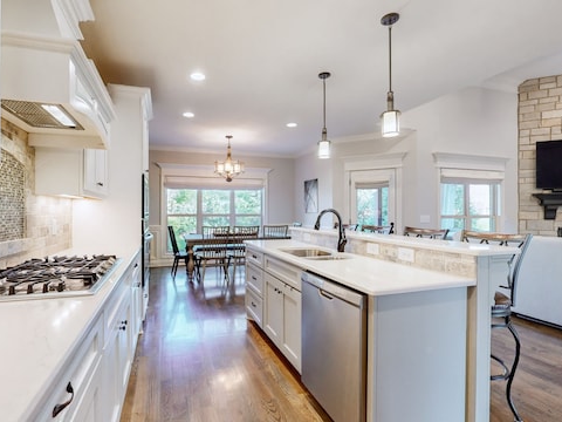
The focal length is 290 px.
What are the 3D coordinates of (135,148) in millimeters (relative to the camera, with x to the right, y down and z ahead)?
(-1421, -607, 2722)

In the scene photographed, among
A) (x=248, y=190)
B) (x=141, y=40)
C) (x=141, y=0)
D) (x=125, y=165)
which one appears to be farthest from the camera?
(x=248, y=190)

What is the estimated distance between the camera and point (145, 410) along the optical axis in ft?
5.75

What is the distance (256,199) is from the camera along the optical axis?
7080 millimetres

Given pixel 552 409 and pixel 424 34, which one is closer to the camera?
pixel 552 409

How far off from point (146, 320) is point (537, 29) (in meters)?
4.35

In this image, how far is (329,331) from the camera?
169cm

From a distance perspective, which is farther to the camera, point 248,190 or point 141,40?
point 248,190

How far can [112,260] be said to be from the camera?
1760mm

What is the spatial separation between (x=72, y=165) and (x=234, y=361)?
1.91 m

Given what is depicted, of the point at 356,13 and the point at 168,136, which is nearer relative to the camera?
the point at 356,13

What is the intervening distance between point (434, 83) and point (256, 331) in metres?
3.26

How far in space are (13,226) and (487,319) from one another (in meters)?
2.66

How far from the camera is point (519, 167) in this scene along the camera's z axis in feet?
19.9

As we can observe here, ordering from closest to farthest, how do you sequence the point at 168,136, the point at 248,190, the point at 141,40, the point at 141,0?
the point at 141,0
the point at 141,40
the point at 168,136
the point at 248,190

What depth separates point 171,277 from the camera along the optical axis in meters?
5.10

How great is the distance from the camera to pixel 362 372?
4.87 feet

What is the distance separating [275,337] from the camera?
2.46m

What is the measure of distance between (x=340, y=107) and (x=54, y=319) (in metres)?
3.86

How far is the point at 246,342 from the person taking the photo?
2720mm

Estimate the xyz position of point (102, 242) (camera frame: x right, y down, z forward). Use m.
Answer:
(-1.65, 0.29, 2.55)

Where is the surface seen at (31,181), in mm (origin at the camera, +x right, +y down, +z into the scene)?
(-1606, -192, 1733)

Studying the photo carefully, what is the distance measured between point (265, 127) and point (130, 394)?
12.9 ft
